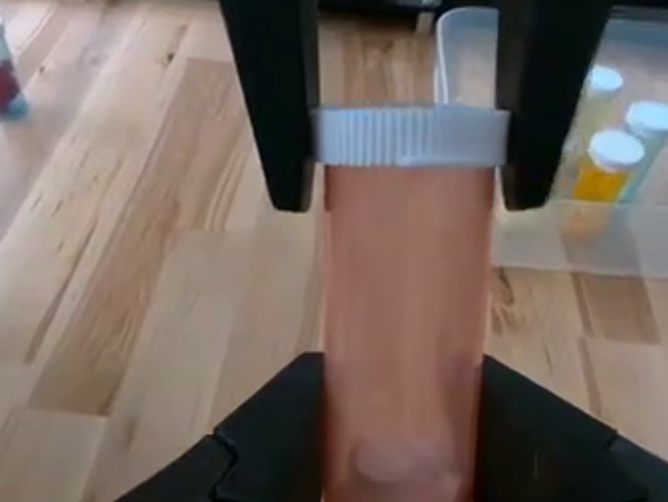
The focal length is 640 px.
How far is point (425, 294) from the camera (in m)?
0.08
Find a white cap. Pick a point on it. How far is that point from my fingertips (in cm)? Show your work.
Where the fingertips would meet: pixel (402, 385), depth ≈ 11.0 cm
White cap: pixel (613, 149), depth ≈ 32.6 cm
Ahead = object depth - fingertip depth = 32.6 - 11.0 = 21.6 cm
Right of the fingertips ≈ 12.7 cm
Down from the fingertips ≈ -8.2 cm
Total distance = √(ahead² + right² + down²) = √(21.6² + 12.7² + (-8.2)²) = 26.4 cm
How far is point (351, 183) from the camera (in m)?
0.08
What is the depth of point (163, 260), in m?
0.35
